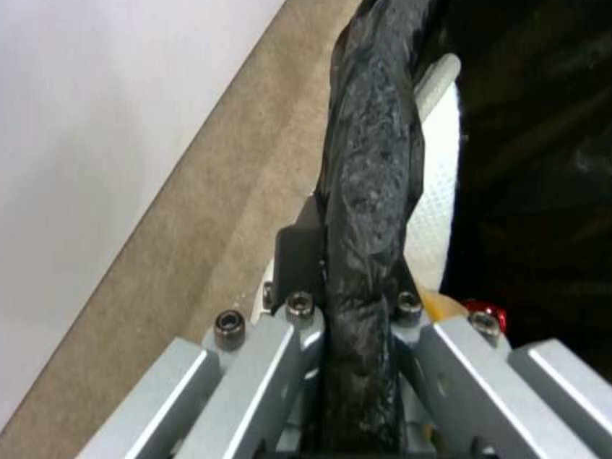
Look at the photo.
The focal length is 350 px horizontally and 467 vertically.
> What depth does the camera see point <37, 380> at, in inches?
Roughly 18.4 inches
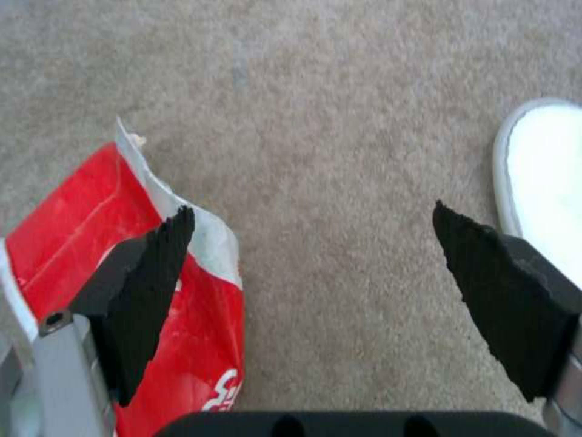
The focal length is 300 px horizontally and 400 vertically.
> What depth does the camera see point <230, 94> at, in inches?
Roughly 10.8 inches
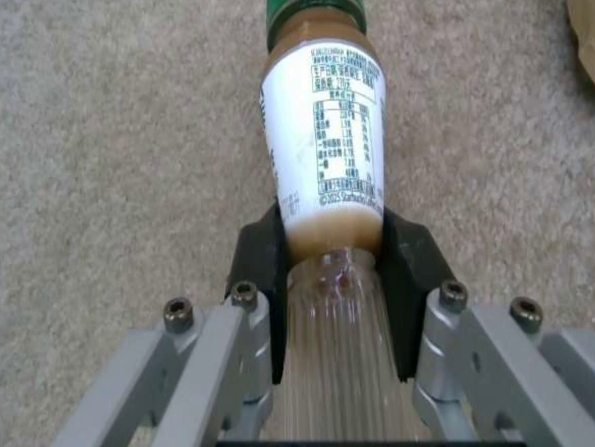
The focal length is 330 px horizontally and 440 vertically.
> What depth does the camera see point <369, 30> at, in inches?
Roughly 6.8 inches
